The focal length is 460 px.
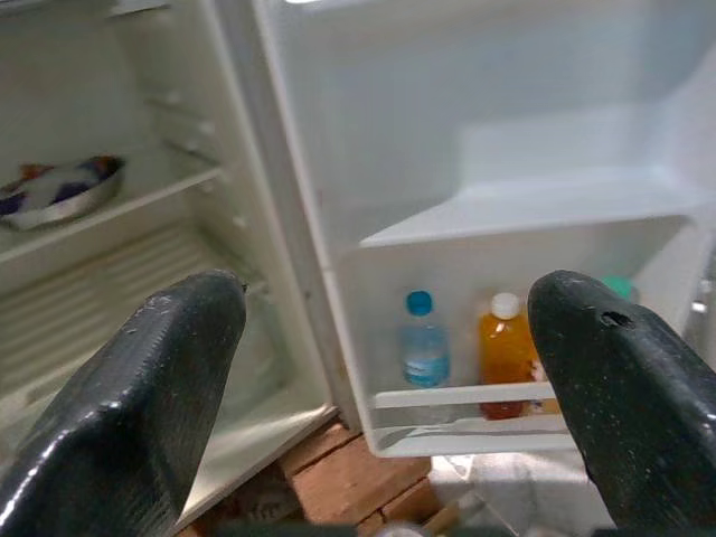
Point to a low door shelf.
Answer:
[470, 397]

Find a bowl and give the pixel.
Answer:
(60, 189)

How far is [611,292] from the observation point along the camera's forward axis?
0.079 meters

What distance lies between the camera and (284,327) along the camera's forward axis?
2.275 feet

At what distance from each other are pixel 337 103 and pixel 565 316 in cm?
35.3

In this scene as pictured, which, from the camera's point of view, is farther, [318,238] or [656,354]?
[318,238]

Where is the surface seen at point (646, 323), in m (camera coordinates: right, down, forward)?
(0.044, 0.008, 0.069)

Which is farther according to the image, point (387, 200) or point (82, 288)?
point (82, 288)

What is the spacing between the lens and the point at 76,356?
550mm

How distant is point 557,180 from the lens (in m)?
0.440

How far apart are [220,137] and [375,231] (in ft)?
0.765

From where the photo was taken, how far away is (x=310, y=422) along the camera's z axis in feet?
2.330

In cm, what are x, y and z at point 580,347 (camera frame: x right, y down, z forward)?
(3.9, 1.4, 8.1)

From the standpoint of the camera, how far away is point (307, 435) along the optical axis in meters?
0.718

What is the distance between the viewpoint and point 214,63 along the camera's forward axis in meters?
0.446

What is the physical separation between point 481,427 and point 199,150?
0.519m

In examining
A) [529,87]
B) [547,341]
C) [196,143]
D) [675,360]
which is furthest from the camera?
[196,143]

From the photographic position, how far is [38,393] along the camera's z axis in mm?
520
